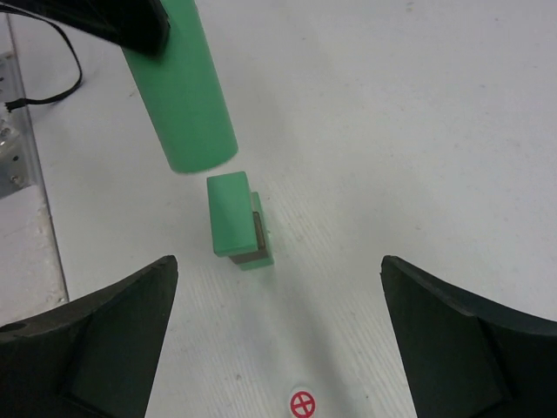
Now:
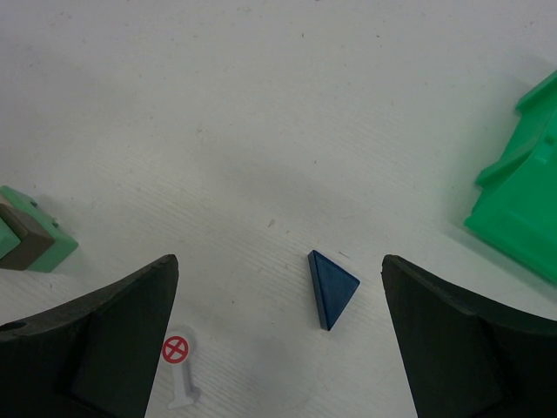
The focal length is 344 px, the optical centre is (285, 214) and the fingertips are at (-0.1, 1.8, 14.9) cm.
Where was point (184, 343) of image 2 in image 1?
[311, 400]
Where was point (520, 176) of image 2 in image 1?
out of view
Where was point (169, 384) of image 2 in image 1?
out of view
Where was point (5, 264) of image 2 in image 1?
[235, 257]
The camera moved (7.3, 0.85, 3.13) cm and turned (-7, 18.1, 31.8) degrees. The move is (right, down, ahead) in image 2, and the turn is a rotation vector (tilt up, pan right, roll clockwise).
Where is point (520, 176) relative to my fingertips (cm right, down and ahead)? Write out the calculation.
Match in image 1: out of view, so can't triangulate
Estimated depth ≈ 22.8 cm
Right of the camera ≈ 15.9 cm
Down from the camera ≈ -2.6 cm
From the fingertips = (right, down, depth) - fingertips = (15.9, -2.6, 22.8) - (-0.1, 1.8, 14.9) = (16.0, -4.4, 7.9) cm
If I closed now, would that point be between the fingertips? no
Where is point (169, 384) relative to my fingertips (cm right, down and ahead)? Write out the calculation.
Match in image 1: out of view, so can't triangulate
Estimated depth ≈ 23.8 cm
Right of the camera ≈ -8.2 cm
Down from the camera ≈ 11.9 cm
From the fingertips = (right, down, depth) - fingertips = (-8.2, 11.9, 23.8) - (-0.1, 1.8, 14.9) = (-8.1, 10.1, 8.9) cm
If I closed now, would that point be between the fingertips? no
